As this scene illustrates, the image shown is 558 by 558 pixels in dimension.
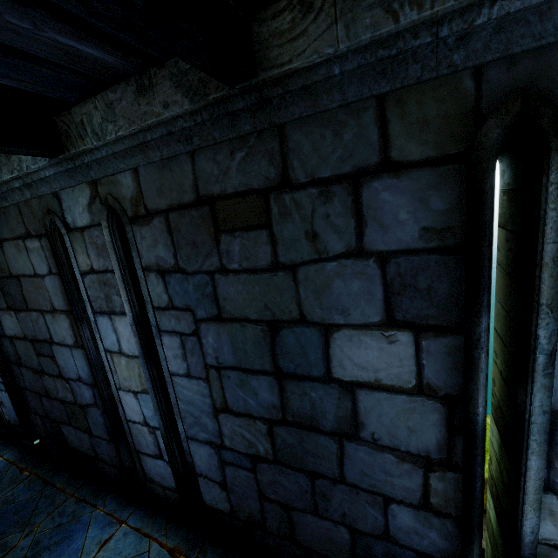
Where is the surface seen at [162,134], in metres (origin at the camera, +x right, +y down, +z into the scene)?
(-0.81, -1.01, 1.94)

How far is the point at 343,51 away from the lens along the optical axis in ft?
4.36

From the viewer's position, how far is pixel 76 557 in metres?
3.11

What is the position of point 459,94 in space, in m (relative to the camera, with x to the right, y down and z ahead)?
(0.84, -0.86, 1.30)

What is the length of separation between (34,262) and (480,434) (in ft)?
14.9

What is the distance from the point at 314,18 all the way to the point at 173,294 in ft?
6.83

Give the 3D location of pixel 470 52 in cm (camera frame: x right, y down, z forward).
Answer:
(85, -100, 123)

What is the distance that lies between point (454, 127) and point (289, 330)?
1.51 meters

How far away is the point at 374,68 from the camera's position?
1373mm

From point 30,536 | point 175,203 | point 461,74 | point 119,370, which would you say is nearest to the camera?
point 461,74

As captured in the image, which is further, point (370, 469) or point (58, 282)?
point (58, 282)

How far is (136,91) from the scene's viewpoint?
1862 mm

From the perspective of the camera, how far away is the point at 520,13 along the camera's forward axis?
1.11m

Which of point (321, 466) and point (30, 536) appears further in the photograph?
point (30, 536)

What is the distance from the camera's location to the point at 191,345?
2.54 m

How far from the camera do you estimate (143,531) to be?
328 cm

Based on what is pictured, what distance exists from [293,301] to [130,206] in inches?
64.1

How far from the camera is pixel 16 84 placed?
1.75m

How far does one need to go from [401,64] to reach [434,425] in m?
2.05

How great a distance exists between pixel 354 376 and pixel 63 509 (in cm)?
450

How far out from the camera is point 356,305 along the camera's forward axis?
1.78 meters

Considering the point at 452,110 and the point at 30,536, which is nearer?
the point at 452,110

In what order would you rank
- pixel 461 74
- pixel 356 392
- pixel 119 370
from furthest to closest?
1. pixel 119 370
2. pixel 356 392
3. pixel 461 74
